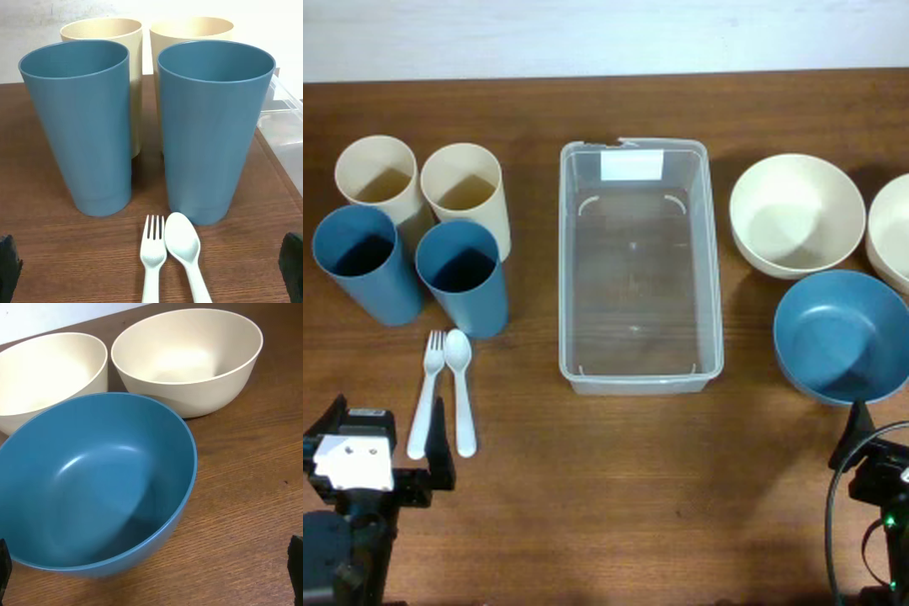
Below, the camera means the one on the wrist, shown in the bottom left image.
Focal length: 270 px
### For the next grasp on the blue bowl at (89, 485), shift left or shift right?
Left

### how far do the fingers have to go forward to get to the blue bowl at (89, 485)
Approx. 16.5 centimeters

